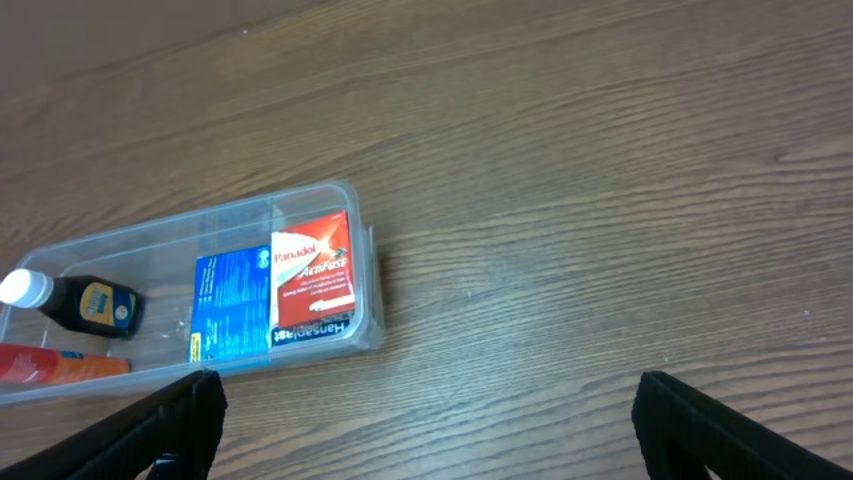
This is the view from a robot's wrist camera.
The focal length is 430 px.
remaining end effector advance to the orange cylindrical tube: 8 in
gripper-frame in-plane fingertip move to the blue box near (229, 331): 7 in left, 7 in down
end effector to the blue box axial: 10 in
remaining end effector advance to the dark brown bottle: 10 in
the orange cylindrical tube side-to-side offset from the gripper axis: 12 in left
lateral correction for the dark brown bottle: left
